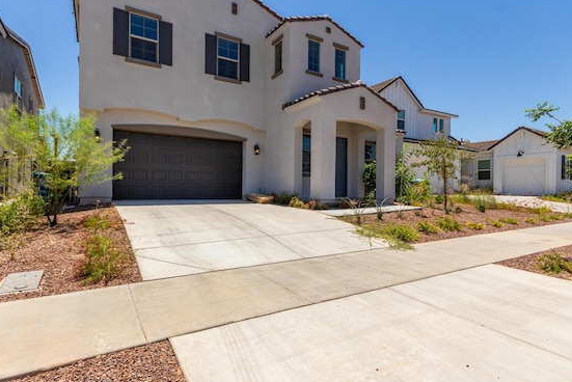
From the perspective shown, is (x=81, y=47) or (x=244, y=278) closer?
(x=244, y=278)

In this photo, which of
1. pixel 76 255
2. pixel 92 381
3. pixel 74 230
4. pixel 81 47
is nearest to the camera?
pixel 92 381

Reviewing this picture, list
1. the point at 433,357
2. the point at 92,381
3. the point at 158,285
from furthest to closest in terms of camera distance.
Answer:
the point at 158,285
the point at 433,357
the point at 92,381

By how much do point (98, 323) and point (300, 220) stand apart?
5834 millimetres

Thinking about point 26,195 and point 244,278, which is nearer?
point 244,278

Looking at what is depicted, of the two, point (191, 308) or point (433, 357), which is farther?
point (191, 308)

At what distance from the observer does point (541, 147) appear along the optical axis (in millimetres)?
21223

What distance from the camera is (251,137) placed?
503 inches

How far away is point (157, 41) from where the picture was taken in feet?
35.0

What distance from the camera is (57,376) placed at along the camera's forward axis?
2132mm

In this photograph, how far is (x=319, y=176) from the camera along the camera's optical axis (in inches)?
408

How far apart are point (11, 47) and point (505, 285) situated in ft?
70.5

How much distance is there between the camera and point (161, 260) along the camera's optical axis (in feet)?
16.1

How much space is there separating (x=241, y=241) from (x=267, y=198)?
17.4ft

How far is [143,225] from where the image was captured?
6839 millimetres

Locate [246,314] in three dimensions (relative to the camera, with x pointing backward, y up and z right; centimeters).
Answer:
(-322, -132, -43)

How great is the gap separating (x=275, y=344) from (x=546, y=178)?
85.0 ft

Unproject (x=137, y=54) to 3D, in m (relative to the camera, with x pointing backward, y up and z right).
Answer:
(-10.49, 4.79, -5.22)

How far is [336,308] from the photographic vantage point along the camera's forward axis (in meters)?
3.42

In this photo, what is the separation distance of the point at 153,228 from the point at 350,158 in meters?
9.21

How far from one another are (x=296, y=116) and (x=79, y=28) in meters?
7.68

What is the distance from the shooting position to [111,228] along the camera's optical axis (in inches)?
252

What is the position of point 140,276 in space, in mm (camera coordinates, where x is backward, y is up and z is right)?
(-4253, -1226, -2085)
